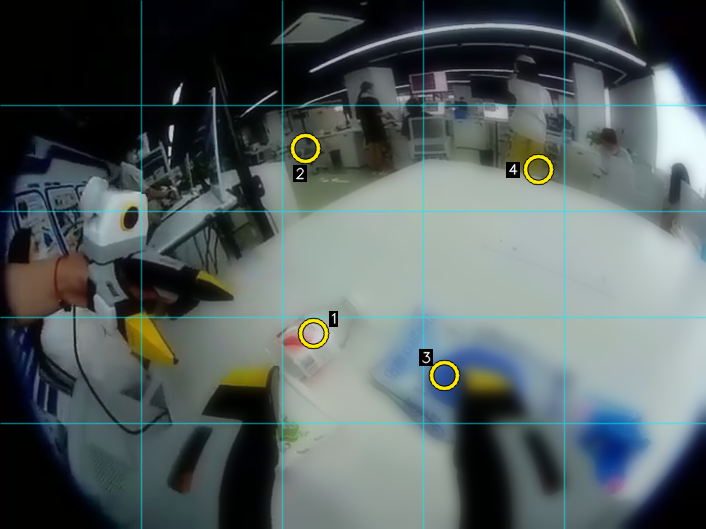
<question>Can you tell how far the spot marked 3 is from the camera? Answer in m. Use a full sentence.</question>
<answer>The estimated depth of the spot marked 3 from the camera is 0.212 m.</answer>
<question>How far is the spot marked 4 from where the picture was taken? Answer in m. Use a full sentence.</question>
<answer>The distance between the lens and the spot marked 4 is 1.855 m.</answer>
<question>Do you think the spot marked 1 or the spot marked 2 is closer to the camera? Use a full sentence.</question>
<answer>In the comparison between the spot marked 1 and the spot marked 2, the closer to the camera is the spot marked 1.</answer>
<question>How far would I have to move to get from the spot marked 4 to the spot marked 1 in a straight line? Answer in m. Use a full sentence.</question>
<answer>The spot marked 1 lies at a distance from the spot marked 4 of about 2.805 m.</answer>
